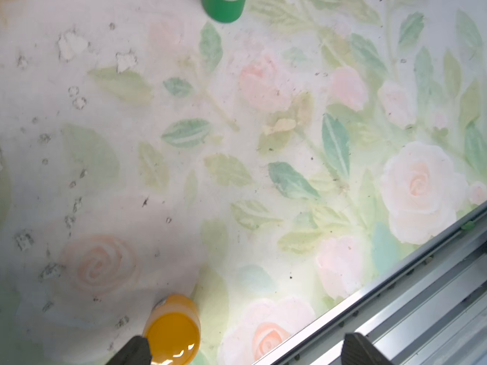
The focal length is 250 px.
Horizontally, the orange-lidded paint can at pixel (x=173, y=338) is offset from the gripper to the left.
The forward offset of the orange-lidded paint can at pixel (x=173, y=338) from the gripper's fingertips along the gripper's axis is 28 mm.
